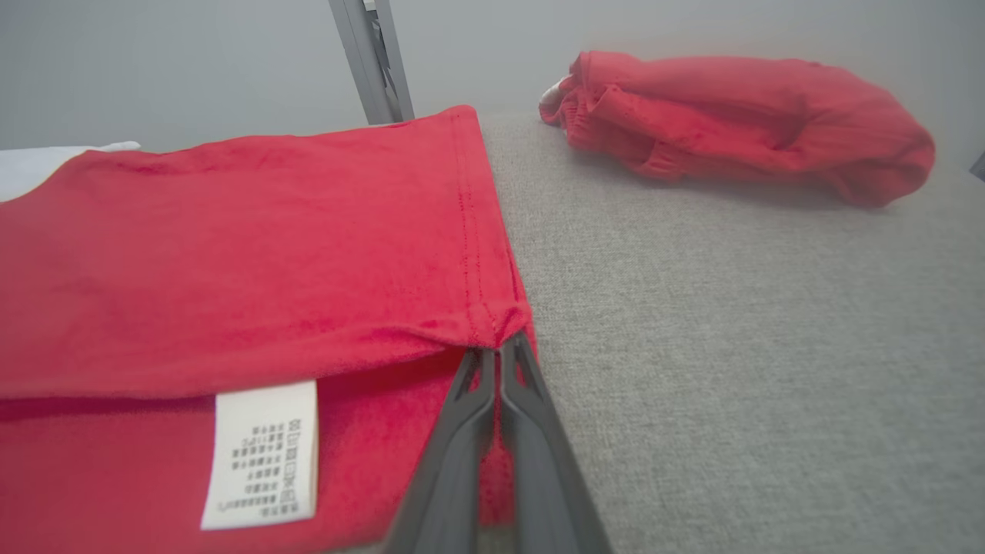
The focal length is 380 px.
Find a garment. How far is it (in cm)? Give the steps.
Position in the image: (702, 118)
Edge pixels: (730, 179), (746, 58)
Span in the image = √((746 - 730)² + (179 - 58)²) = 122 px
Physical span ≈ 4.9 cm
Depth = focal length · physical span / span in the image = 380 · 4.9 / 122 = 15.3 cm
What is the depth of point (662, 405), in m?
0.108
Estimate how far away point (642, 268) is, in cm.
14.5
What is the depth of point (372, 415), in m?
0.110
